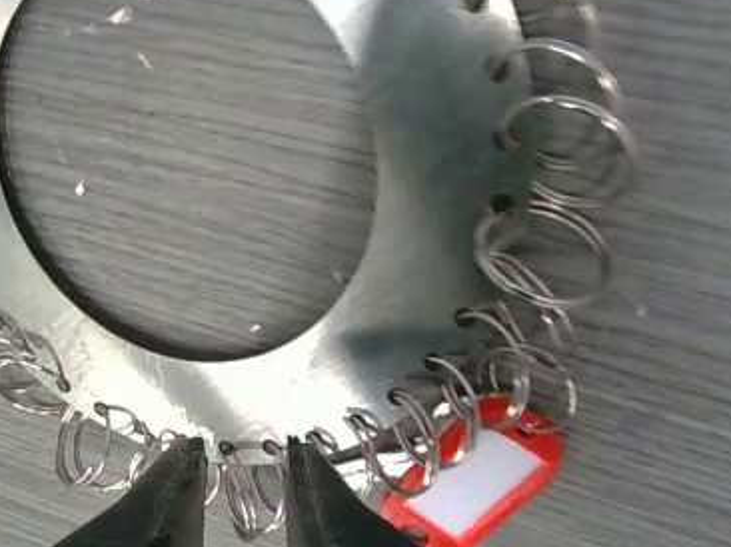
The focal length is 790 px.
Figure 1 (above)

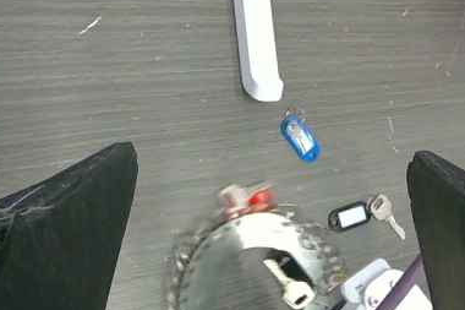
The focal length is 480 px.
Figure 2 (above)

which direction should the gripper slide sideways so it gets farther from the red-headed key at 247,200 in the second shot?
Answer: Right.
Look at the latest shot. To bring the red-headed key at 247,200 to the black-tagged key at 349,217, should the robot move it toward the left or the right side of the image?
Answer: Right.
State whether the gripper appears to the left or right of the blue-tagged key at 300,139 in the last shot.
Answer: Left.
